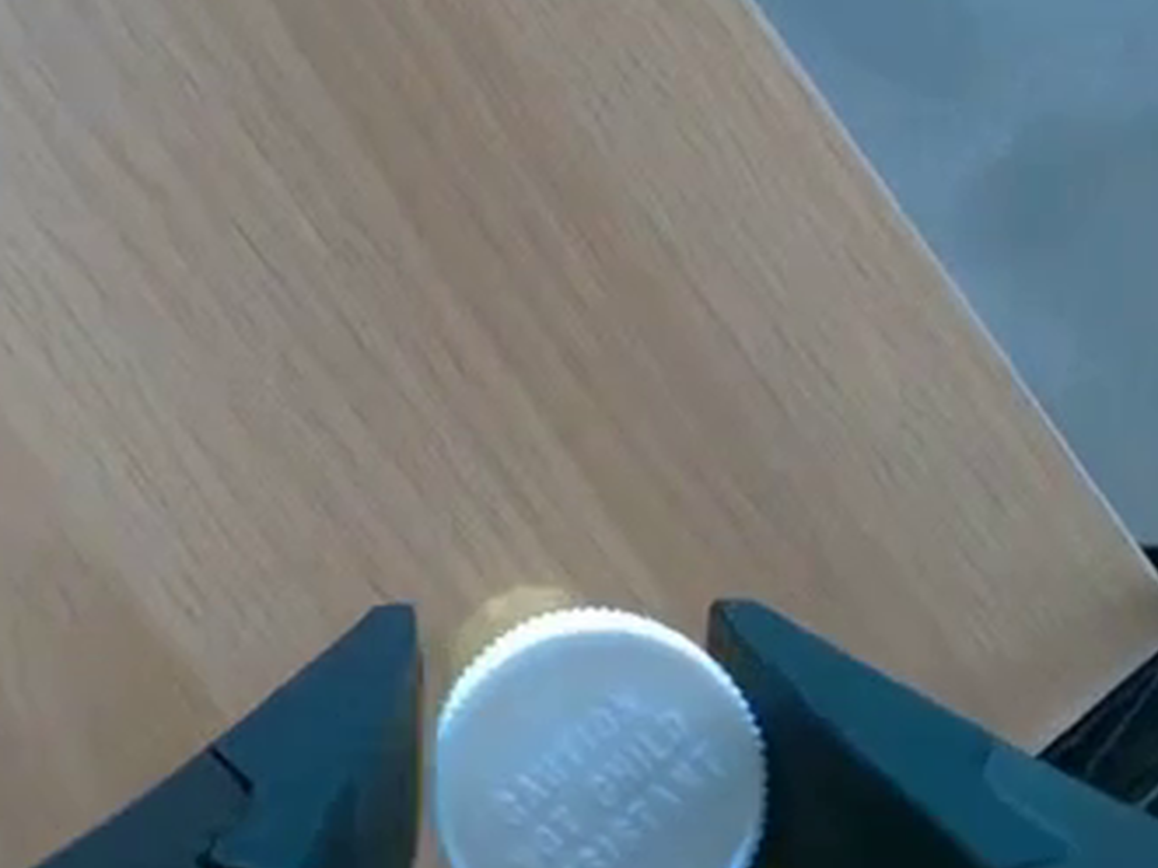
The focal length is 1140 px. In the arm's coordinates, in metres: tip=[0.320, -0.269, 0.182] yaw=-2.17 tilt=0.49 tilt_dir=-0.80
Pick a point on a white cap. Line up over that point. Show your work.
White cap: pixel (599, 785)
Going straight down, the gripper lands at: (580, 649)
Error right in the picture ≈ -0.003 m
Error up in the picture ≈ -0.008 m
Picture right, in the arm's axes = (cos(yaw), sin(yaw)) = (cos(-2.17), sin(-2.17)) = (-0.564, -0.826)
Picture up, in the arm's axes = (-sin(yaw), cos(yaw)) = (0.826, -0.564)
Move = error right · picture right + error up · picture up = -0.003 · (-0.564, -0.826) + (-0.008) · (0.826, -0.564) = (-0.005, 0.007) m
New position = tip + move = (0.320, -0.269) + (-0.005, 0.007) = (0.315, -0.262) m
Distance to move = √((-0.005)² + 0.007²) = 0.009 m
Lined up before moving (within 0.02 m)? 0.009 < 0.02, so yes
